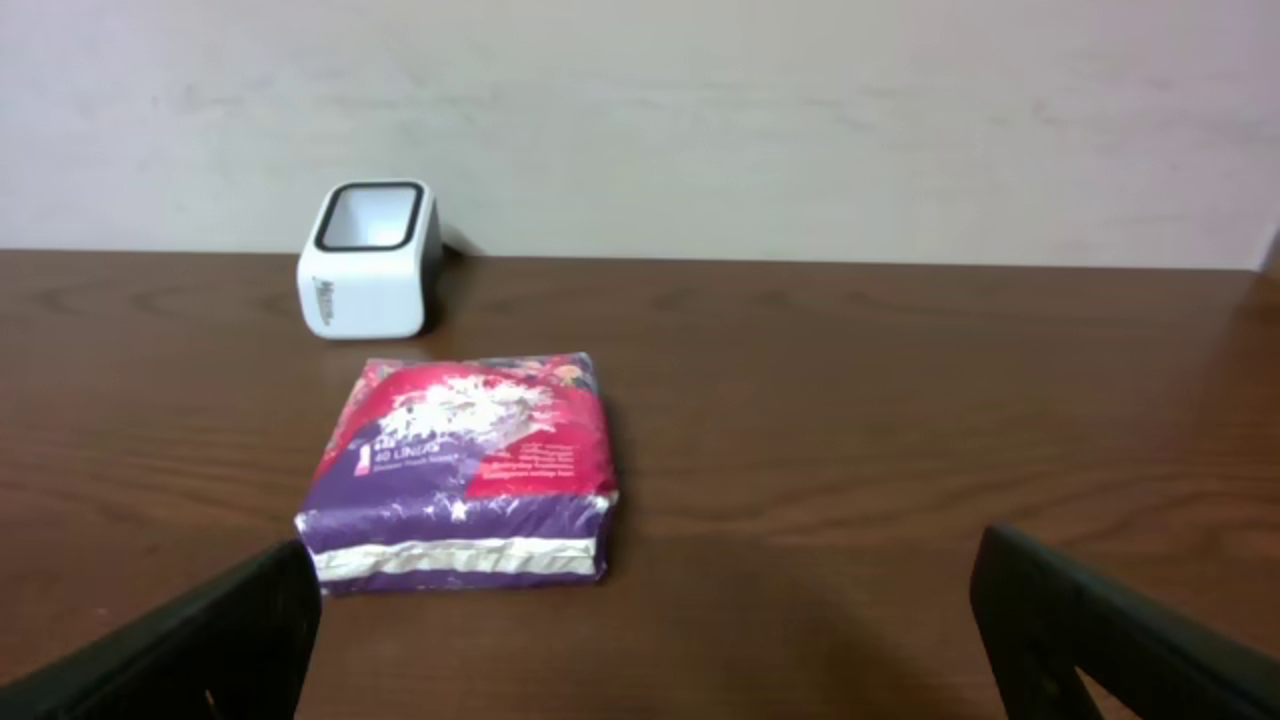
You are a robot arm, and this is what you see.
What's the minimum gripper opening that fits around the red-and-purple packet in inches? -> 5.0
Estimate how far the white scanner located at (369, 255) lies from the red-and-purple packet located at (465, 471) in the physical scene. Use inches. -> 10.0
